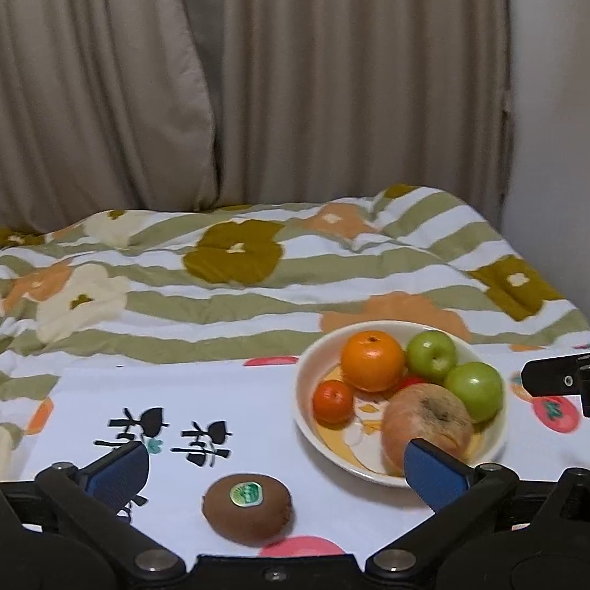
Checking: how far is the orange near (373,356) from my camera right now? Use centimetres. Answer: 35.7 centimetres
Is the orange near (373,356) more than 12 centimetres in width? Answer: no
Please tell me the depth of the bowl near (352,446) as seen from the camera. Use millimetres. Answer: 331 millimetres
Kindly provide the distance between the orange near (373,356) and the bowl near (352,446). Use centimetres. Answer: 8.4 centimetres
